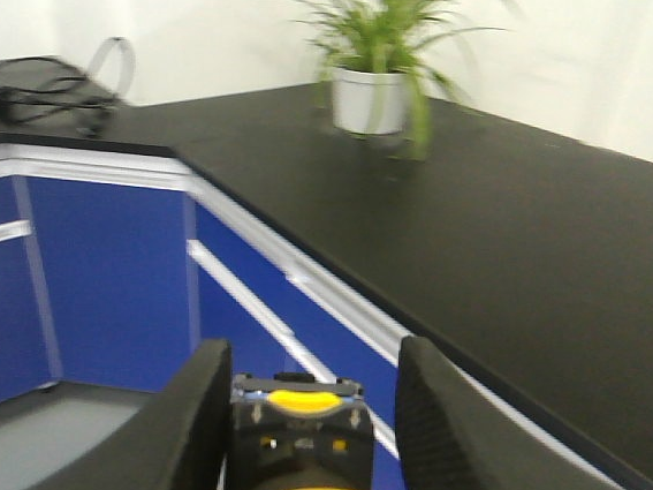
Is the spot at (35, 357) nearer the camera than the potted plant at (374, 90), or is it the reverse?

The potted plant at (374, 90).

Which lies at a shorter distance from the camera: the spot at (88, 212) or the spot at (456, 386)?

The spot at (456, 386).

Is the spot at (267, 17) or is the spot at (630, 89) the farther one from the camera?

The spot at (267, 17).

distance from camera to the spot at (503, 106) (feet)? A rough figure will do.

Approx. 4ft.

How far is the spot at (138, 285) from me, looking through this camera (feet)? A rough figure will do.

Approx. 4ft.

How far off is the spot at (456, 386) from the spot at (35, 357) (feet)? A rough figure will do.

Approx. 5ft.

